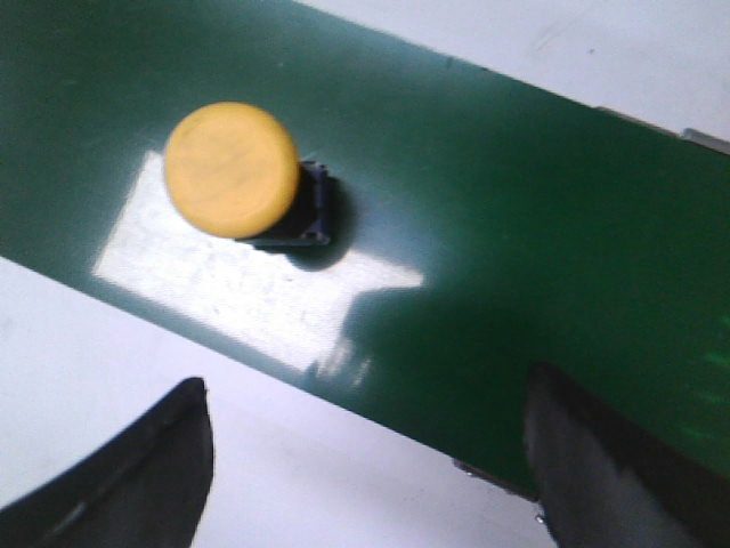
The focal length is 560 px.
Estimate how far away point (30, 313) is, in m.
0.309
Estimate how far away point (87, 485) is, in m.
0.075
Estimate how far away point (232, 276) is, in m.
0.228
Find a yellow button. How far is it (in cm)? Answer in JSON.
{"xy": [232, 160], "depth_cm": 13.5}
